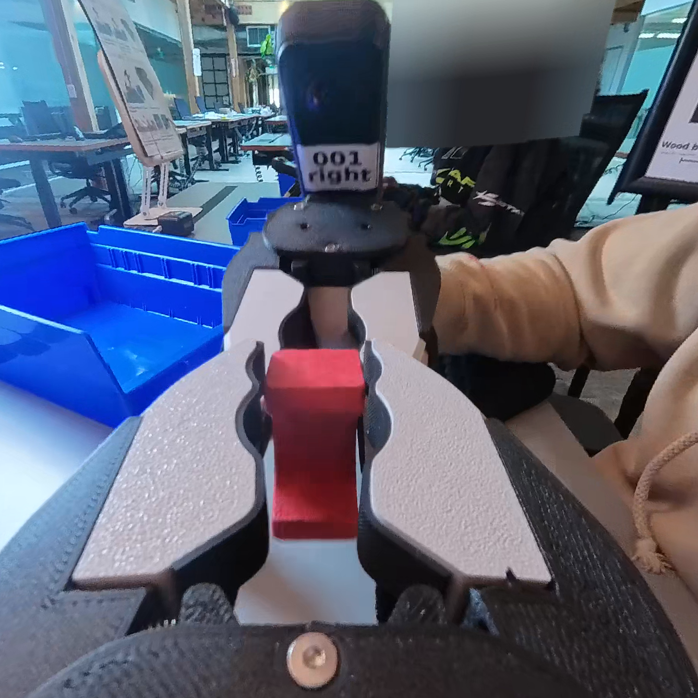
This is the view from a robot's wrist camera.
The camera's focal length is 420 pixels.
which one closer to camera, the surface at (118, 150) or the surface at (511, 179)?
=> Looking at the surface at (118, 150) and the surface at (511, 179), the camera sits closer to the surface at (511, 179).
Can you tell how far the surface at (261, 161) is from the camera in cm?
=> The range from the camera to the surface at (261, 161) is 288cm.
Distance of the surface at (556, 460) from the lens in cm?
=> From where the picture was taken, the surface at (556, 460) is about 33cm away.
